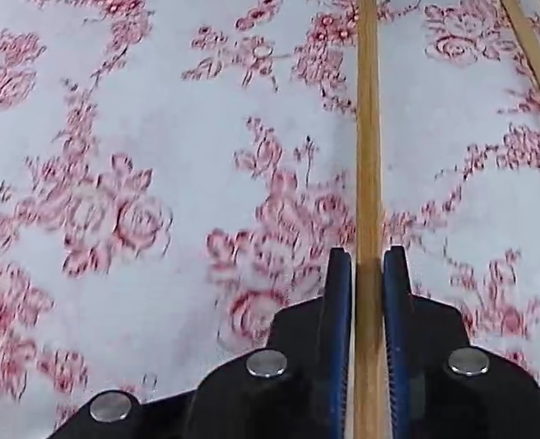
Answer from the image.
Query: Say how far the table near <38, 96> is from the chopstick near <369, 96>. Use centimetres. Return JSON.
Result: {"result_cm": 12.0}
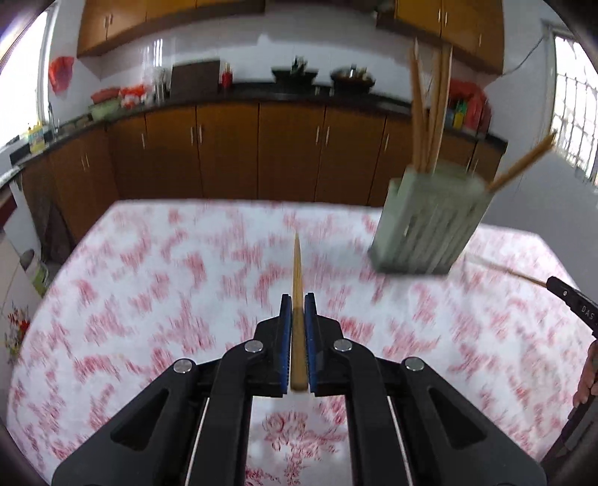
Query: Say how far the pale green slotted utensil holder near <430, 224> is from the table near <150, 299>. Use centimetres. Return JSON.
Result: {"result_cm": 33.8}
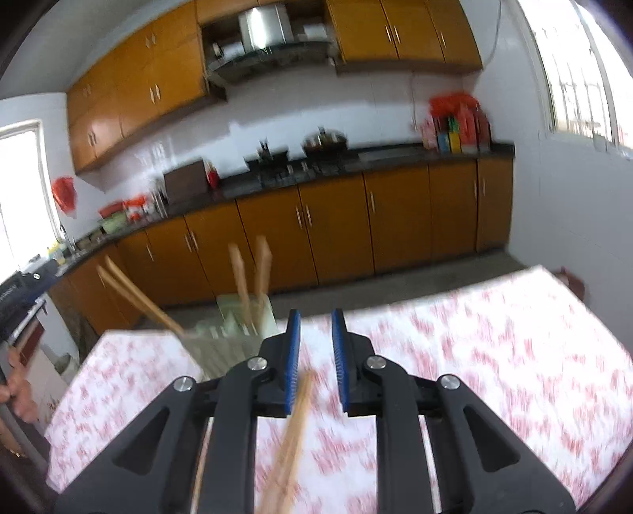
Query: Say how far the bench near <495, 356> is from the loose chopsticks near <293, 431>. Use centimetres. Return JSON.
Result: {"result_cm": 32.3}
